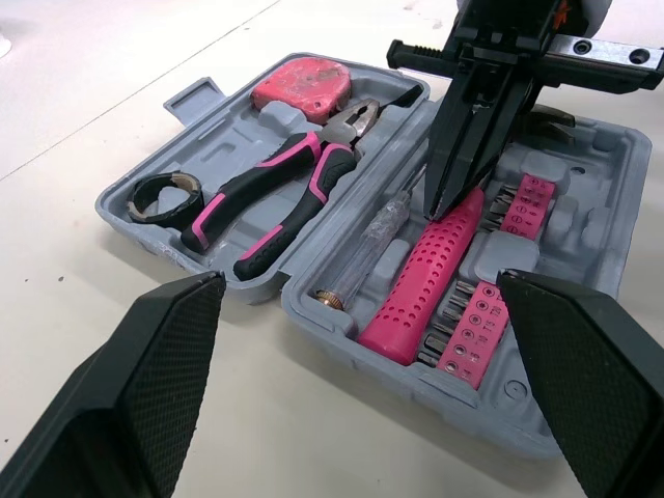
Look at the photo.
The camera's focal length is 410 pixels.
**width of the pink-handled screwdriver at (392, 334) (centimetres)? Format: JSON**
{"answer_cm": 2.0}

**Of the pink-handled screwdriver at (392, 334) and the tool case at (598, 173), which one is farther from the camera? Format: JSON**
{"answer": "tool case"}

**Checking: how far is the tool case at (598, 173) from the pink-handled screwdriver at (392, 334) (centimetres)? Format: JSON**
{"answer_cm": 15.9}

